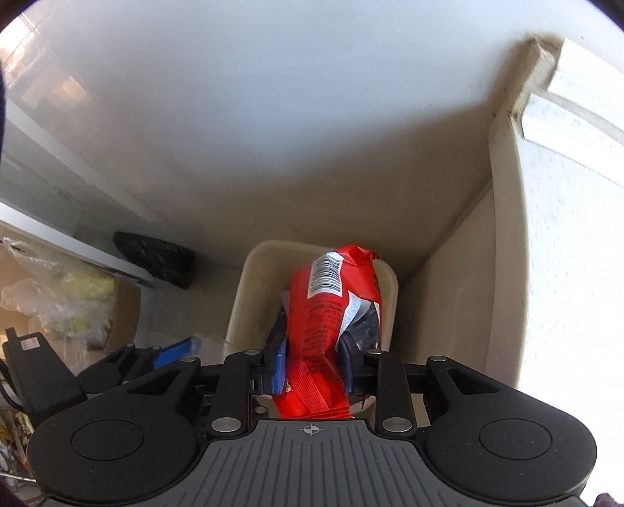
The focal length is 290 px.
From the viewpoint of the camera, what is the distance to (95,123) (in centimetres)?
21.9

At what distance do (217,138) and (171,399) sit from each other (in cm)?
23.7

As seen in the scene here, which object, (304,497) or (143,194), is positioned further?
(143,194)

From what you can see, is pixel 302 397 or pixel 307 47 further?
pixel 307 47

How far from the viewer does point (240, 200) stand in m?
0.356

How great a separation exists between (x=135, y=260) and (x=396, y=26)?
894mm

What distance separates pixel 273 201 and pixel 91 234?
0.779 m

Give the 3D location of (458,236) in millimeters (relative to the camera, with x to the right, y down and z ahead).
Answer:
(161, -38, 296)

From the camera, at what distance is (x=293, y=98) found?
0.174m

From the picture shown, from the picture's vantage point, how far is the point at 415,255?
1.295 ft

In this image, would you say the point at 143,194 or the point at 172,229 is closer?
the point at 143,194

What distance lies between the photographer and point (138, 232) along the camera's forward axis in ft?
2.105

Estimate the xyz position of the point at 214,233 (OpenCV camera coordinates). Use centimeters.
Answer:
(-18.7, -6.9, 52.5)

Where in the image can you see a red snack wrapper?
[332,312]

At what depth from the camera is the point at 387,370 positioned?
8.0cm

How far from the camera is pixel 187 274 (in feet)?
2.405

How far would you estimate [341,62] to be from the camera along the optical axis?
0.450 feet

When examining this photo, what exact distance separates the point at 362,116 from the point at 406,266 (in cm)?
31.0
